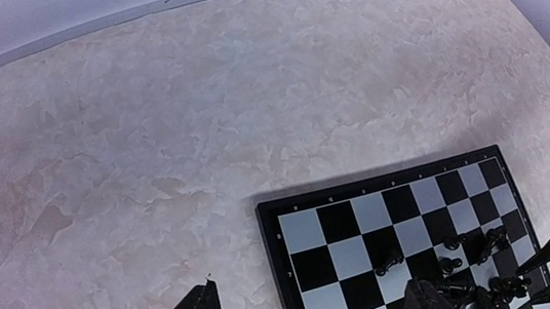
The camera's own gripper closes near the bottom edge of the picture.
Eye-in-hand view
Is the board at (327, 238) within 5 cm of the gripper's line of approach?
no
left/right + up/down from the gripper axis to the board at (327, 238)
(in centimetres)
right by 1.7 cm; down by 12.4 cm
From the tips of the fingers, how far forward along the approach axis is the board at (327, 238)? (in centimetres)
15.2 cm
